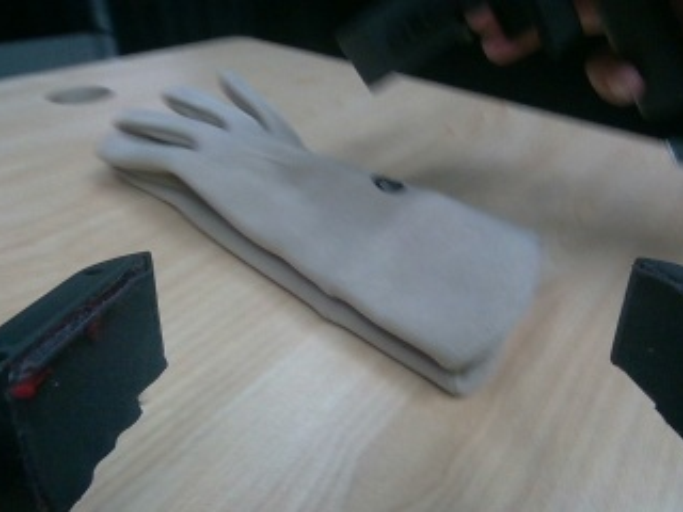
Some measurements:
farther of point (626, 410) and point (139, 137):
point (139, 137)
sensor-to-point (624, 278) distance:
21.1cm
point (434, 451) depth value:
14.0cm
depth reading for point (50, 120):
34.4cm
estimated depth of point (227, 304):
19.0cm
